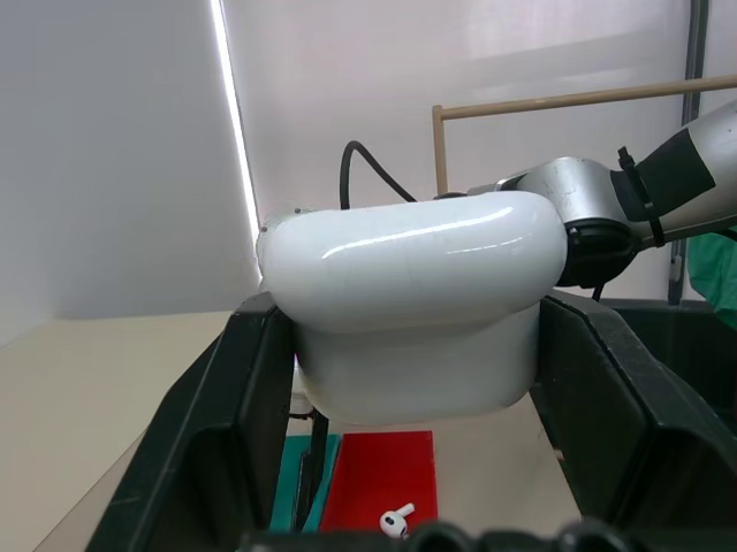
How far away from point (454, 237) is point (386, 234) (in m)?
0.011

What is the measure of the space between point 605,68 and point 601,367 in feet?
3.418

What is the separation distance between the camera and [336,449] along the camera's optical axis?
0.344 meters

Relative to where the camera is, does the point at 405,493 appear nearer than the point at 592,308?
No

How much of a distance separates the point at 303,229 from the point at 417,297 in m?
0.023

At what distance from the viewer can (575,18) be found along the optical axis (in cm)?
90.3

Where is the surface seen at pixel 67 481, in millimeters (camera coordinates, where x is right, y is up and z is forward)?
(-268, -180, 395)

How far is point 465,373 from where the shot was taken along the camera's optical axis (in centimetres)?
8.9

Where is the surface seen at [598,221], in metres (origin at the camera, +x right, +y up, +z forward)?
(0.131, 0.033, 0.258)

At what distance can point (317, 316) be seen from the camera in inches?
3.05

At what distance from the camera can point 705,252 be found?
749 mm

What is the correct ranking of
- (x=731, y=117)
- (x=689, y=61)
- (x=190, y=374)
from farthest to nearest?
1. (x=689, y=61)
2. (x=731, y=117)
3. (x=190, y=374)

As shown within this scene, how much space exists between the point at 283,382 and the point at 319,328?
12 millimetres

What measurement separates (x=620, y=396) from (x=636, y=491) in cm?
1.5

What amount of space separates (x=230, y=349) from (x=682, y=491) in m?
0.069

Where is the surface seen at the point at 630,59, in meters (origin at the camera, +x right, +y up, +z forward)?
(0.520, 0.439, 0.888)

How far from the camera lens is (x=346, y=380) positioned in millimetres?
90

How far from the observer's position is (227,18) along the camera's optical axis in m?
1.110

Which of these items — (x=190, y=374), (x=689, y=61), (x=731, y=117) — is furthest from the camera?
(x=689, y=61)

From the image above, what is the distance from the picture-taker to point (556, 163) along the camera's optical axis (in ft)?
0.932

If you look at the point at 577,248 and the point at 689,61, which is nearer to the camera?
the point at 577,248

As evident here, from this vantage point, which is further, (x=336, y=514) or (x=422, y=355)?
(x=336, y=514)

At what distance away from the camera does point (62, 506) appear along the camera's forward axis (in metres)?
0.364
